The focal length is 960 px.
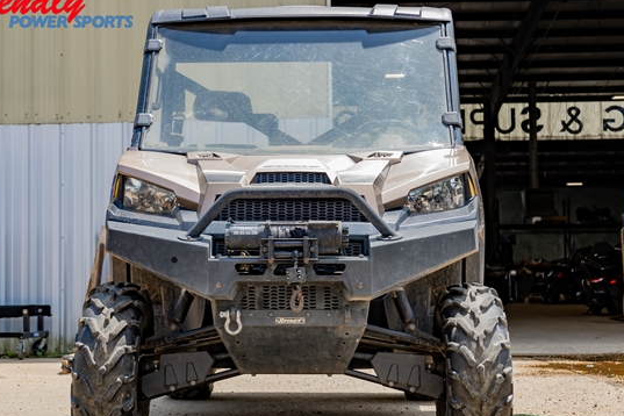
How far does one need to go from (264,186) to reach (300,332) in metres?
0.83

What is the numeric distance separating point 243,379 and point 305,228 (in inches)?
220

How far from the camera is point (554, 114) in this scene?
116 feet

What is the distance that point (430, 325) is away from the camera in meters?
5.94

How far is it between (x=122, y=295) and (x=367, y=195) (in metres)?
1.54

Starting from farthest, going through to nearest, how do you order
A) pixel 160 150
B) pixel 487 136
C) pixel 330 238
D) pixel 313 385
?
pixel 487 136 → pixel 313 385 → pixel 160 150 → pixel 330 238

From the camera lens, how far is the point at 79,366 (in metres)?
5.34

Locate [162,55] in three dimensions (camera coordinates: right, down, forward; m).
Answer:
(-0.98, -1.00, 6.28)

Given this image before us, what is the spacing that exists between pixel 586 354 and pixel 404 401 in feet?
17.3

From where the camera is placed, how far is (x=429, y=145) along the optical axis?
19.5 ft

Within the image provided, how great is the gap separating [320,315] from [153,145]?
1669 mm

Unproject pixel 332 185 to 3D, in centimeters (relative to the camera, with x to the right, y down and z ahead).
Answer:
(12, -13, 532)

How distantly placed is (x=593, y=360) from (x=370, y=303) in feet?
24.8

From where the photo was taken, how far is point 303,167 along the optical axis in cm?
542

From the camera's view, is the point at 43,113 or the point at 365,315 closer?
the point at 365,315

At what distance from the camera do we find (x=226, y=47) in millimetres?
6335

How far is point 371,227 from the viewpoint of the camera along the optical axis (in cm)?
521

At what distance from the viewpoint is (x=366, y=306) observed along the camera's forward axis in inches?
205

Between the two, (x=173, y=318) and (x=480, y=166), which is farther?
(x=480, y=166)

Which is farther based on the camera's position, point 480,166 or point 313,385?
point 480,166

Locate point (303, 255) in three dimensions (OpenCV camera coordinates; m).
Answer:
(-0.04, 0.25, 5.02)

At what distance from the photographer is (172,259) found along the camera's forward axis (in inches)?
206

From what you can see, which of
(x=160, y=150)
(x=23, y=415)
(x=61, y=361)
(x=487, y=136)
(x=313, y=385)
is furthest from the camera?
(x=487, y=136)
